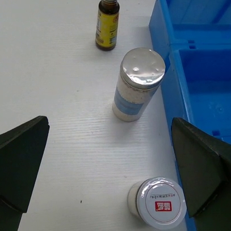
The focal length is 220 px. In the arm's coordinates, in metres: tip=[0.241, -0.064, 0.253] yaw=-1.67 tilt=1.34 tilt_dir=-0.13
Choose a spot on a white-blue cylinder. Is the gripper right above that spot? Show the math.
White-blue cylinder: pixel (138, 84)
Going straight down, the gripper lands at: (94, 171)
Gap right in the picture ≈ 0.045 m
Gap up in the picture ≈ 0.085 m
Picture right, in the arm's axes = (cos(yaw), sin(yaw)) = (cos(-1.67), sin(-1.67)) = (-0.099, -0.995)
Picture up, in the arm's axes = (-sin(yaw), cos(yaw)) = (0.995, -0.099)
Move = gap right × picture right + gap up × picture up = 0.045 × (-0.099, -0.995) + 0.085 × (0.995, -0.099) = (0.080, -0.053) m
Target = tip + move = (0.241, -0.064) + (0.080, -0.053) = (0.321, -0.117) m
Distance to move = √(0.080² + (-0.053)²) = 0.096 m
Lined up (within 0.02 m)? 0.096 ≥ 0.02, so no
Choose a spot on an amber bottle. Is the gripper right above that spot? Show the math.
Amber bottle: pixel (108, 13)
Going straight down, the gripper lands at: (94, 171)
Gap right in the picture ≈ 0.008 m
Gap up in the picture ≈ 0.245 m
Picture right, in the arm's axes = (cos(yaw), sin(yaw)) = (cos(-1.67), sin(-1.67)) = (-0.099, -0.995)
Picture up, in the arm's axes = (-sin(yaw), cos(yaw)) = (0.995, -0.099)
Move = gap right × picture right + gap up × picture up = 0.008 × (-0.099, -0.995) + 0.245 × (0.995, -0.099) = (0.243, -0.032) m
Target = tip + move = (0.241, -0.064) + (0.243, -0.032) = (0.484, -0.096) m
Distance to move = √(0.243² + (-0.032)²) = 0.245 m
Lined up (within 0.02 m)? 0.245 ≥ 0.02, so no
